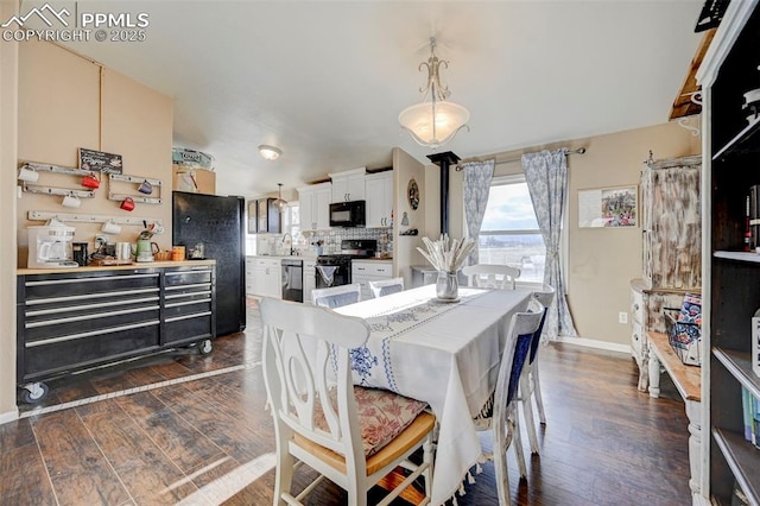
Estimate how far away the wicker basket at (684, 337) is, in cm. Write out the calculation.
Edges: (678, 309), (687, 365)
Real size ≈ 33.7 cm
Size in the image = √((687 − 678)² + (365 − 309)²) = 57 px
Focal length ≈ 320 px
Depth = focal length × real size ÷ size in the image = 320 × 33.7 ÷ 57 = 189.2 cm
